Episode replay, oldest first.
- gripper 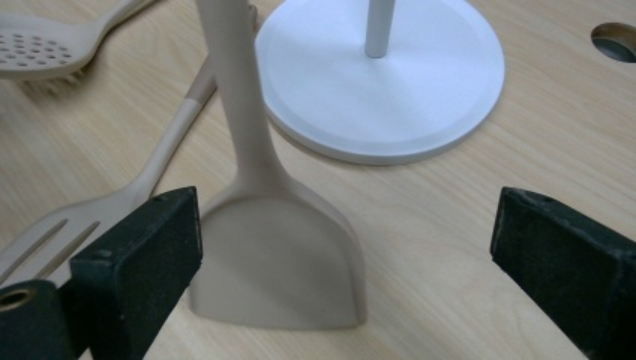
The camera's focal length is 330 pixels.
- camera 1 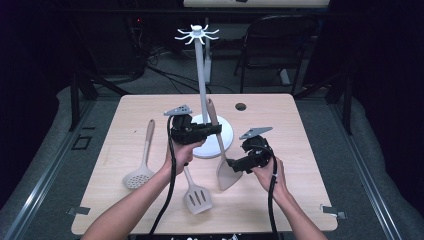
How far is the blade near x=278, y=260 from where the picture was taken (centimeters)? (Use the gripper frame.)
17.6 centimeters

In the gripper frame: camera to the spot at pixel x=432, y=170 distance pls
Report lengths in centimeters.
23.4 centimeters

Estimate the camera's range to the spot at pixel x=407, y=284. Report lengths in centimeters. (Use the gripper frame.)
20.0 centimeters

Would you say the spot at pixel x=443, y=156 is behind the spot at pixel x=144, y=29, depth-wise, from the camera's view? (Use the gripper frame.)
no

